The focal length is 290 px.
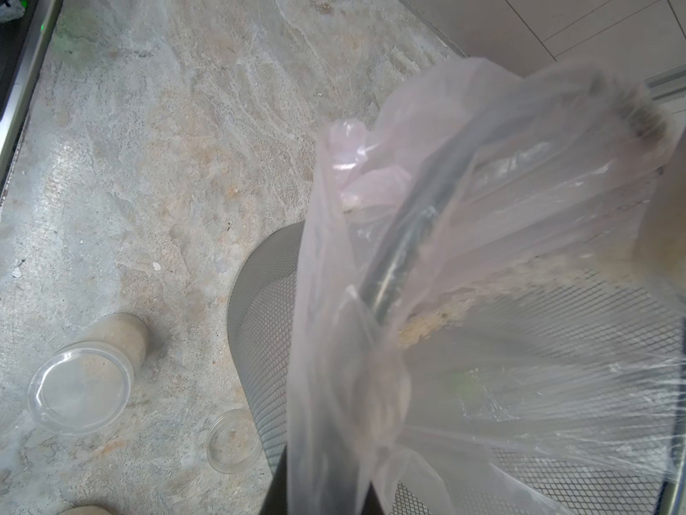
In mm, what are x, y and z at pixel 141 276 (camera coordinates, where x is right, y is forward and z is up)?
(-212, 283, -18)

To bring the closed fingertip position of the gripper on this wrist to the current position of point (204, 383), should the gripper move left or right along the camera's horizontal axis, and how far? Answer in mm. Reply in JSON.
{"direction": "left", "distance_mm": 152}

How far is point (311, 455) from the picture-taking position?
6.9 cm

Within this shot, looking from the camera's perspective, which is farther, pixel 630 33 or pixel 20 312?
pixel 630 33

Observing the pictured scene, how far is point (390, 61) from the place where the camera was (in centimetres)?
44.1

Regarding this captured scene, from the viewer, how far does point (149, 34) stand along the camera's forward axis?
289mm

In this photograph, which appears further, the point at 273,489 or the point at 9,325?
the point at 9,325

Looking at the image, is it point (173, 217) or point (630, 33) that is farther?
point (630, 33)

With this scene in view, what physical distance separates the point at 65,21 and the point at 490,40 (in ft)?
2.05

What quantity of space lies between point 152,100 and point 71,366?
9.86 inches

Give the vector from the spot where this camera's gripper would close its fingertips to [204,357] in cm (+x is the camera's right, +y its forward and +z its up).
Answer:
(-15.1, 22.1, -5.2)

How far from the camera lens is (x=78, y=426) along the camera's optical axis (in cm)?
16.9

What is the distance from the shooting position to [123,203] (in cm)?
27.6

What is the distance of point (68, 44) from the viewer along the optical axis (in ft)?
0.84

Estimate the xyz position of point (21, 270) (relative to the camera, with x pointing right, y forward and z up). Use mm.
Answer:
(-295, 236, -11)

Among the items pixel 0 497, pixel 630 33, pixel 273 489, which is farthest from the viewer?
pixel 630 33

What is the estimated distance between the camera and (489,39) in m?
0.56

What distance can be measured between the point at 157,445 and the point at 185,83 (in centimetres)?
36.9

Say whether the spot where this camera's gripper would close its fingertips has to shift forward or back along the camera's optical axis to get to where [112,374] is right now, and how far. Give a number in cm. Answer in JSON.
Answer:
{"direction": "forward", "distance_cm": 8.8}

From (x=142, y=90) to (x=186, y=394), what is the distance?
0.30 metres

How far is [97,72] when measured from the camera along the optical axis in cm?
26.7

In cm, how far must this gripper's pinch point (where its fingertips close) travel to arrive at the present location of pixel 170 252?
27.8

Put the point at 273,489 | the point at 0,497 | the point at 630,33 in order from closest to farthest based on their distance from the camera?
the point at 273,489, the point at 0,497, the point at 630,33

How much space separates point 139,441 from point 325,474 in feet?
1.09

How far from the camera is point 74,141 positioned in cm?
25.7

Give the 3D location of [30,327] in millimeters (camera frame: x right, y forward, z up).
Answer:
(-292, 239, -61)

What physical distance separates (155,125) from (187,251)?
4.95 inches
